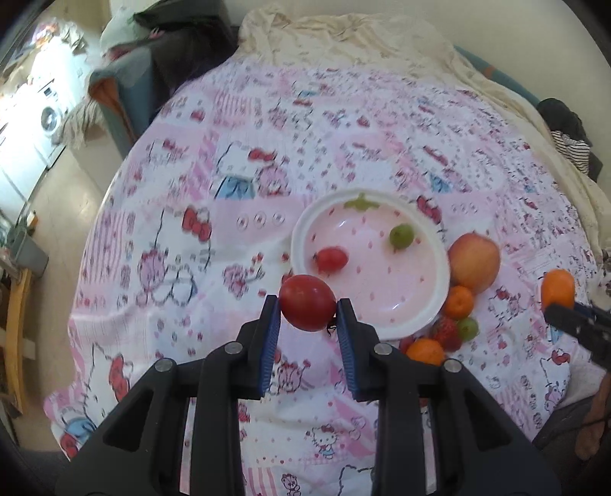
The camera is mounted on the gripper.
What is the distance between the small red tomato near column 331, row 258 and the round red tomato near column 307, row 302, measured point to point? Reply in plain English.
Estimated: 14.3 cm.
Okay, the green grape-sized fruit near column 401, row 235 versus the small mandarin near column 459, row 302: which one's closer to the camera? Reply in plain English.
The small mandarin sits closer.
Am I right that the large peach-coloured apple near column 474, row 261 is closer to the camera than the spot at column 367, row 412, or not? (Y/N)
N
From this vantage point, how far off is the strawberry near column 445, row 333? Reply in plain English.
The camera is 21.1 cm from the strawberry near column 445, row 333.
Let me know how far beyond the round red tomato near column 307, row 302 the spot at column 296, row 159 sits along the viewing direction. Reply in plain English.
Close to 22.8 cm.
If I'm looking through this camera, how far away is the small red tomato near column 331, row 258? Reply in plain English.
Somewhere near 25.7 cm.
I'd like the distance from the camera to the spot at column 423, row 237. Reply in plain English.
29.2 cm from the camera.
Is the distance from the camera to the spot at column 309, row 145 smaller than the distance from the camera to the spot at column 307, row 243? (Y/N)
N
